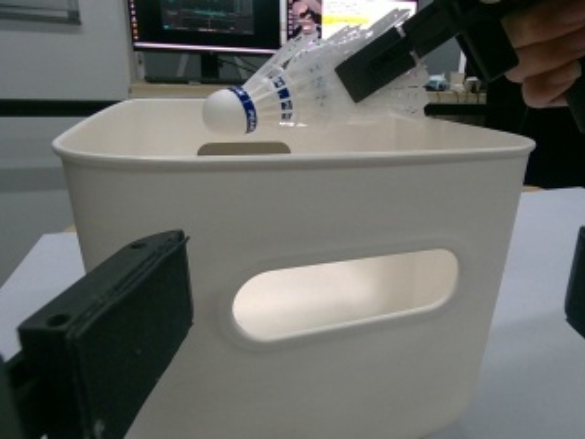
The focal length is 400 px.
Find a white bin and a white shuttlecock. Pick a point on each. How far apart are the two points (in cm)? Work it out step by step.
White bin: pixel (348, 231), depth ≈ 13.0 cm
White shuttlecock: pixel (295, 96), depth ≈ 22.2 cm
Gap in the image plane ≈ 7.8 cm
Depth gap = 22.2 - 13.0 = 9.2 cm
Straight-line distance = √(gap in the image plane² + depth gap²) = √(7.8² + 9.2²) = 12.1 cm
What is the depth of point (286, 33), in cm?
169.9
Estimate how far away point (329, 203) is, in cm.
12.4
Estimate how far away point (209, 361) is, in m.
0.131
